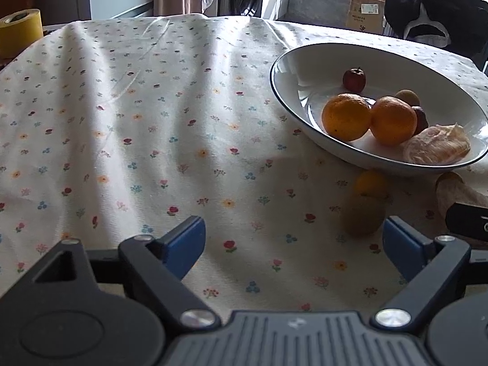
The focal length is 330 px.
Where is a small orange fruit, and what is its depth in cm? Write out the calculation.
Position in the image: (345, 114)
Edges: (321, 117), (370, 117)
Span in the image = 370 − 321 = 49 px
Actual span ≈ 3.9 cm
Distance = focal length × actual span ÷ span in the image = 330 × 3.9 ÷ 49 = 26.3 cm
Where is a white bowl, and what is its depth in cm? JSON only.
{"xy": [308, 73], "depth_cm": 32.7}
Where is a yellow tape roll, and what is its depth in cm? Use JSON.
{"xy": [29, 31], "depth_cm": 34.0}
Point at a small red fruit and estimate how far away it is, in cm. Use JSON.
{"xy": [353, 80], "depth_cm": 33.8}
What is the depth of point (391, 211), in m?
0.225
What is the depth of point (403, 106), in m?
0.263
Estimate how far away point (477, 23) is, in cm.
105.1
